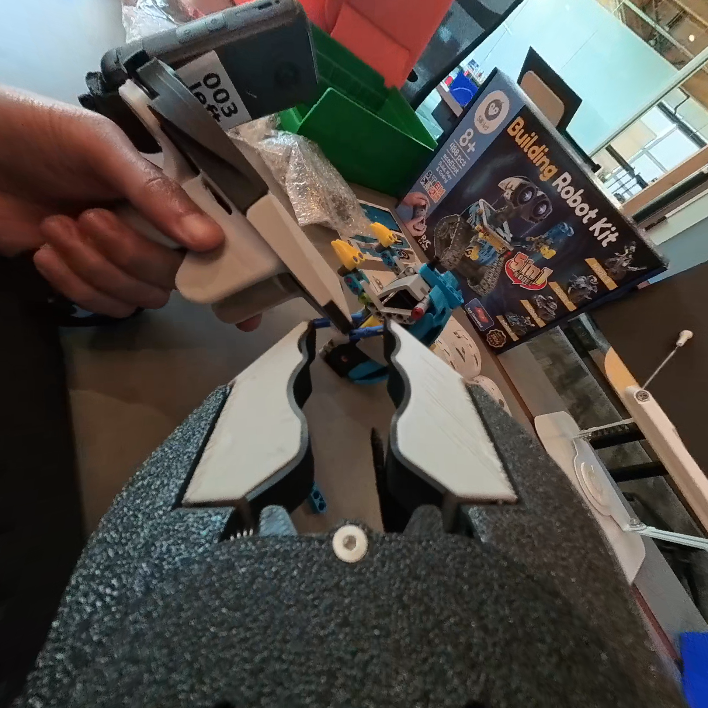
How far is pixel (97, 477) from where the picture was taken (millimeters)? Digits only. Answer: 151
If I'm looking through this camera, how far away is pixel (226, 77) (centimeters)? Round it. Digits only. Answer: 16
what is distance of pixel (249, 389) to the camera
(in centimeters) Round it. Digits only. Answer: 9
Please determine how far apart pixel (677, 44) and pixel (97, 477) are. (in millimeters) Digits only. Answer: 7477
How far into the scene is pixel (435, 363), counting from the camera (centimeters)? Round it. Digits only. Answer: 10
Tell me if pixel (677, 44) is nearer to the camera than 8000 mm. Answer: yes
